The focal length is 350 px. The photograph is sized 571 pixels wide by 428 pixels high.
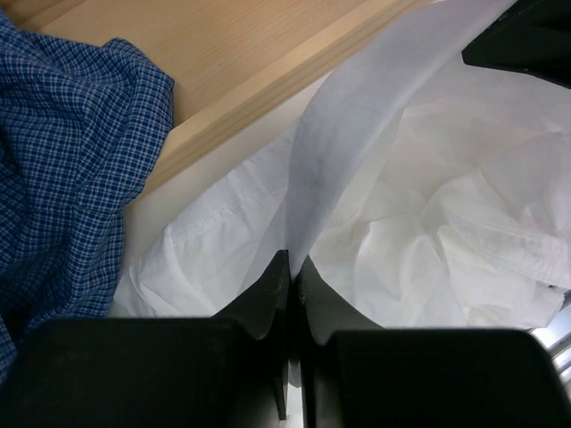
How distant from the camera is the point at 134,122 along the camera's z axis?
28.5 centimetres

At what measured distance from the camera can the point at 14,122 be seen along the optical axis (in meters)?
0.299

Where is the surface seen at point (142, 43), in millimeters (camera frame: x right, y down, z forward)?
(-156, -181, 364)

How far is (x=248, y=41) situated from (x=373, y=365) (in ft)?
1.262

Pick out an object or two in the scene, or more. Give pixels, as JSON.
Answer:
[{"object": "cloth", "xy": [419, 206]}]

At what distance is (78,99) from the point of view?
27.9cm

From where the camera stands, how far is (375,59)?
0.125m

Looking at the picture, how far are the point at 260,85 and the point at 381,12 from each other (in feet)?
0.430

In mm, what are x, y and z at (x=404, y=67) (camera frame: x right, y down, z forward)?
(37, -48, 113)

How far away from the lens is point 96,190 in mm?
271

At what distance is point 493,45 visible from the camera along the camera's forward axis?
5.37 inches

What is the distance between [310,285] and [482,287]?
20.3 cm

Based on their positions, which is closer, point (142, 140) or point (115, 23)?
point (142, 140)

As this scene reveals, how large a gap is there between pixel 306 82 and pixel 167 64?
147 millimetres

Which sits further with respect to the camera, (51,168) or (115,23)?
(115,23)

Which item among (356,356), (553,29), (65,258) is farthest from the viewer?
(65,258)

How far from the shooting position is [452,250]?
9.63 inches

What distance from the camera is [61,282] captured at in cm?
29.5
